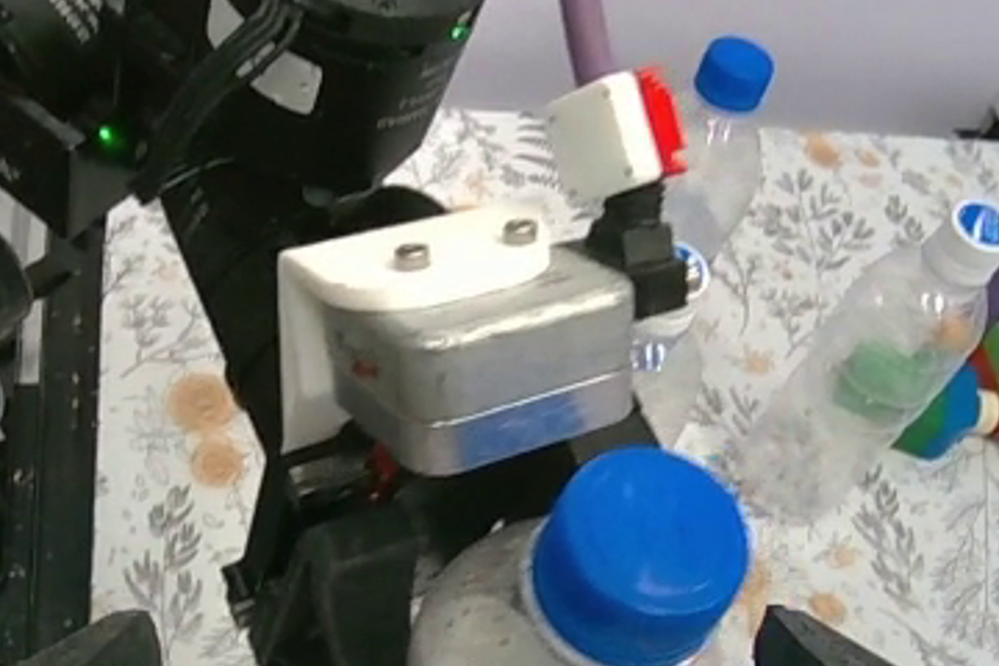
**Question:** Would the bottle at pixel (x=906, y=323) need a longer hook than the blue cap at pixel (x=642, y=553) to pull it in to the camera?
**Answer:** yes

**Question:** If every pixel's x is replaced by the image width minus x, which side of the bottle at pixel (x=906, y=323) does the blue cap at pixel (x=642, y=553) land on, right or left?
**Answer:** right

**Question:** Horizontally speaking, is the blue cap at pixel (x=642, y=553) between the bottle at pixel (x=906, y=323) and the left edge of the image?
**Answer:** yes

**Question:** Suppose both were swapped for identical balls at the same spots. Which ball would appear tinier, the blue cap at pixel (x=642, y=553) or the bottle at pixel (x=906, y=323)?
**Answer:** the bottle

